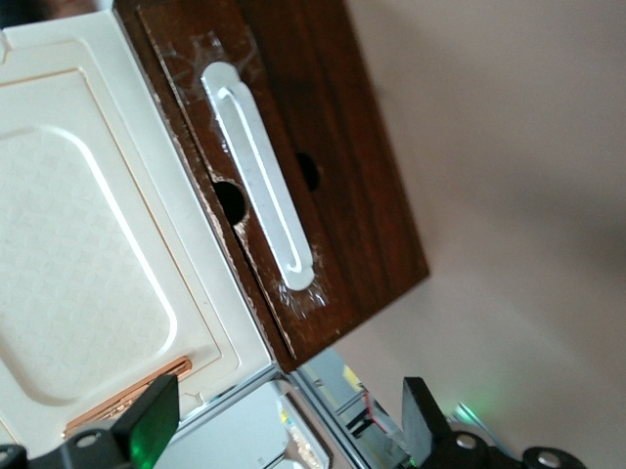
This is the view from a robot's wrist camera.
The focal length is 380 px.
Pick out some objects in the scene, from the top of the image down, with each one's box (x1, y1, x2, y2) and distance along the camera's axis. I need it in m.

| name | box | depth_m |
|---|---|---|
| dark brown wooden cabinet | [115, 0, 427, 371] | 0.359 |
| white cabinet door | [0, 12, 269, 455] | 0.309 |

